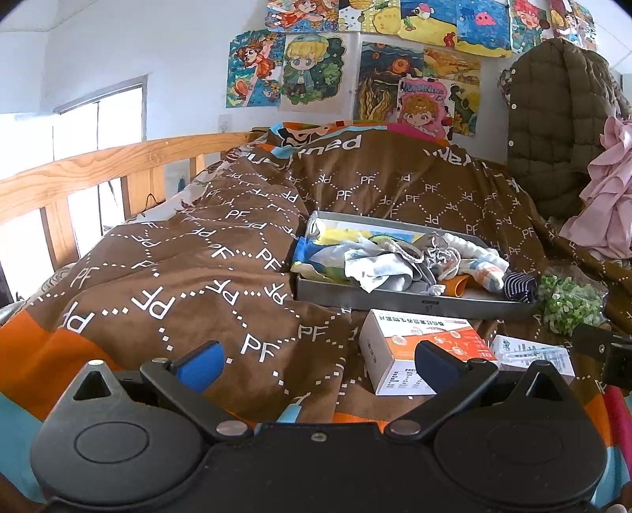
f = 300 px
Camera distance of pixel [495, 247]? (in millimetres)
555 millimetres.
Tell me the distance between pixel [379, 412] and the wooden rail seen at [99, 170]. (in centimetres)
50.0 centimetres.
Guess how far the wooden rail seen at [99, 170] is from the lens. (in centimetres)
34.9 centimetres.
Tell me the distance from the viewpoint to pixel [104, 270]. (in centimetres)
21.7 centimetres.
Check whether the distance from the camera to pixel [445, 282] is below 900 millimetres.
Yes.
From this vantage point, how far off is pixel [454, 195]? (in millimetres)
660 millimetres.
